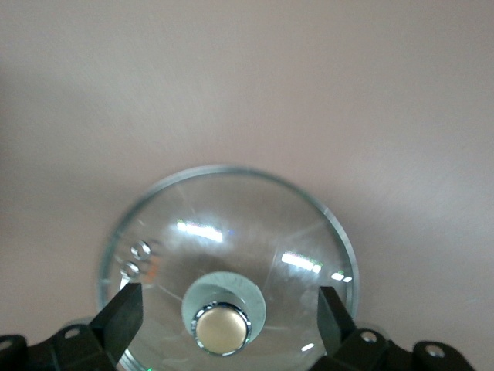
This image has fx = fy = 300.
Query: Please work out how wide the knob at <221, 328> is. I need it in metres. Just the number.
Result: 0.039
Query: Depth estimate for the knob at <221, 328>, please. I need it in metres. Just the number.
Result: 0.222
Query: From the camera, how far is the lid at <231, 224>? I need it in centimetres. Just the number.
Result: 27.5
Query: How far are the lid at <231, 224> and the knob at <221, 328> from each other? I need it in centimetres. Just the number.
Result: 8.9
